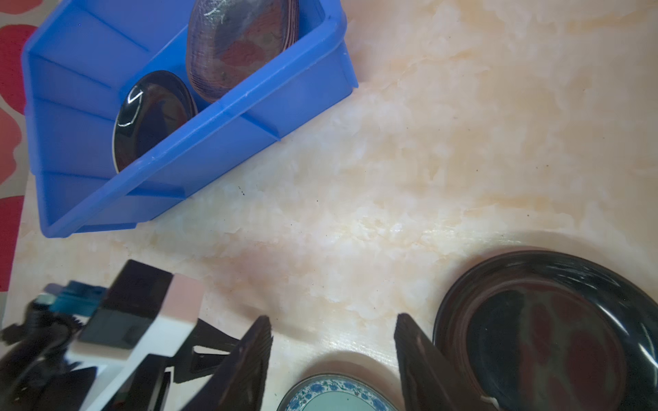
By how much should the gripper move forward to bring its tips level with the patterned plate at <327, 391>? 5.9 cm.
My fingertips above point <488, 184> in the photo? No.
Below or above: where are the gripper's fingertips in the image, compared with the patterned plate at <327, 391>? Above.
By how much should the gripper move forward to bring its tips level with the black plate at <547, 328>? 5.1 cm.
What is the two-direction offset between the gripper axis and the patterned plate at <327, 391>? Left: 0.3 cm, down: 17.3 cm.
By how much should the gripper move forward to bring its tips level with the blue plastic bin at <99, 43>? 29.2 cm.
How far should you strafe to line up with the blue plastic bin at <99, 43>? Left: 29.9 cm.
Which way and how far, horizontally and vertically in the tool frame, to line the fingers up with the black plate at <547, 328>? Right: 16.6 cm, down: 7.7 cm.
